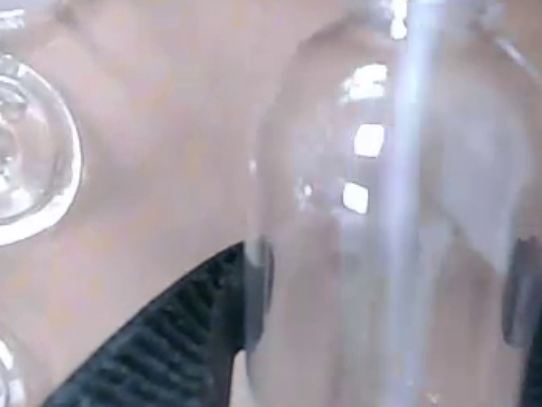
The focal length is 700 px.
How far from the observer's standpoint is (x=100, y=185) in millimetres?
149

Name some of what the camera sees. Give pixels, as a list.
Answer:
- clear bottle [392,148]

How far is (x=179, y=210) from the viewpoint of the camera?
0.148 m

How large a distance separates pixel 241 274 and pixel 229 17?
51mm

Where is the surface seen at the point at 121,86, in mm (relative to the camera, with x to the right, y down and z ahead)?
(-29, -23, 143)

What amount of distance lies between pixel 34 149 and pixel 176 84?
3.1 cm

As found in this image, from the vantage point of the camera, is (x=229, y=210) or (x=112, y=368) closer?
(x=112, y=368)

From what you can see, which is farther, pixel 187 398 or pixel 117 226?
pixel 117 226

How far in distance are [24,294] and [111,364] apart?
6.1 centimetres

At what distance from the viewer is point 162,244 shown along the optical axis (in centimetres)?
15.1

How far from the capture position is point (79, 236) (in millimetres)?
152

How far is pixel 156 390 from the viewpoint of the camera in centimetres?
9.9

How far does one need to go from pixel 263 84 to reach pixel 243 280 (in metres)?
0.041

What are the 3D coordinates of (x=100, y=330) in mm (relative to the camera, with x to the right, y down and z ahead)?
(-36, 27, 157)

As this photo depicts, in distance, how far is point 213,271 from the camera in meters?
0.123

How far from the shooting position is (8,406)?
0.164 m

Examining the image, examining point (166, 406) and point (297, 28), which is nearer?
point (166, 406)

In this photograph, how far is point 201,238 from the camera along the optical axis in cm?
15.0
